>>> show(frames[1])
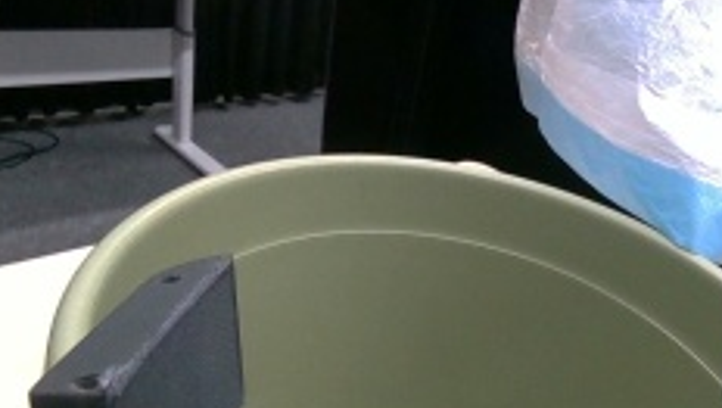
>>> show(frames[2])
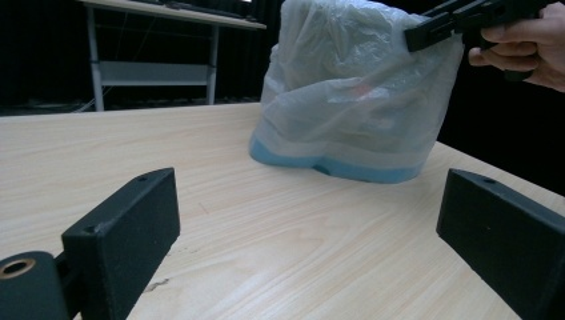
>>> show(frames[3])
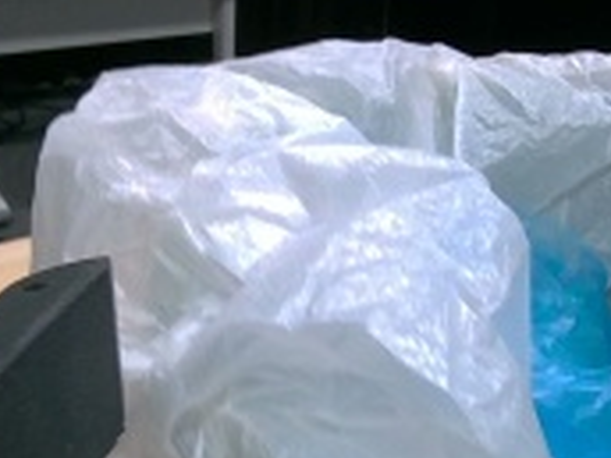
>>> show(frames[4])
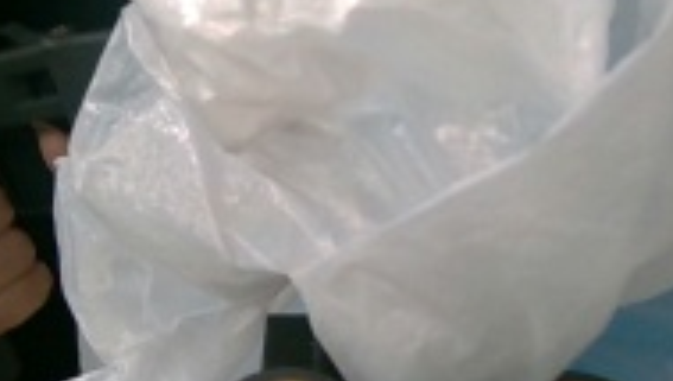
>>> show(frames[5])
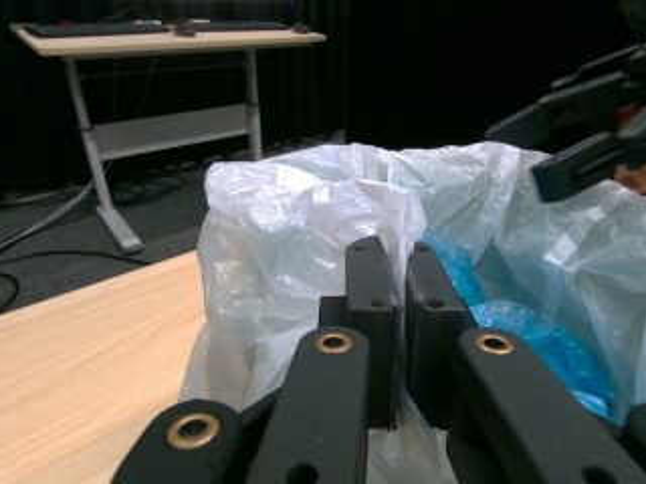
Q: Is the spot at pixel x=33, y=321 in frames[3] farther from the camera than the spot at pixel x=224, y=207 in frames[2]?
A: no
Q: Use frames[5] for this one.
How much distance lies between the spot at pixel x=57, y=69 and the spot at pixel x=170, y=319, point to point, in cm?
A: 190.7
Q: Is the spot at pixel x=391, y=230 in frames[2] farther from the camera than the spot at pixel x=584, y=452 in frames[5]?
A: yes
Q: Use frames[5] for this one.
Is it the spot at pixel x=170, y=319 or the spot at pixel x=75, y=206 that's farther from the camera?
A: spot at pixel x=75, y=206
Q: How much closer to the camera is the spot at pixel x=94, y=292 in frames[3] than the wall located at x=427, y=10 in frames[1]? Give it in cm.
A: 159.3
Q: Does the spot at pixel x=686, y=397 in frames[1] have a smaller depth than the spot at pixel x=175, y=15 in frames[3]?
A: yes
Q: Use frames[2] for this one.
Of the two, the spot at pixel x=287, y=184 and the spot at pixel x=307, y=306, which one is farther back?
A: spot at pixel x=287, y=184
